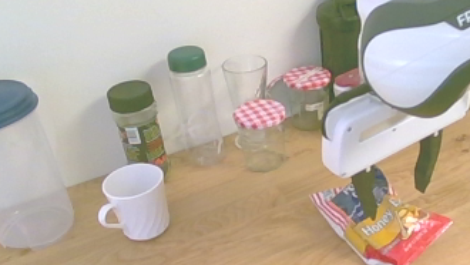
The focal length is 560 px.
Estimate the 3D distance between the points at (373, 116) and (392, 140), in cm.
5.1
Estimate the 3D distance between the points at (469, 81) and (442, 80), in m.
0.019
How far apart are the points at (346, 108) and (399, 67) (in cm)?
16.0
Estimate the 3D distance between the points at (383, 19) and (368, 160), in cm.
21.6
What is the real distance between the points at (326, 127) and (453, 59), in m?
0.201
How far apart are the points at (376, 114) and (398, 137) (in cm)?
5.4
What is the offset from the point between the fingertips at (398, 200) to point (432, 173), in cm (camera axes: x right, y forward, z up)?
4.2, -0.8, 3.5
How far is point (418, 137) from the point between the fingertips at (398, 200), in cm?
10.6
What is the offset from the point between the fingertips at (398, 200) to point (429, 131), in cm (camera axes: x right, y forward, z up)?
2.5, -6.8, 8.1
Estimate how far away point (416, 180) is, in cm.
74.7
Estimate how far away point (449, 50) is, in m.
0.405
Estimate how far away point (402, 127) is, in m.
0.633
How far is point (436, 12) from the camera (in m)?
0.400
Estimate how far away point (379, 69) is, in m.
0.445
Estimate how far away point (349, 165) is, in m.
0.616
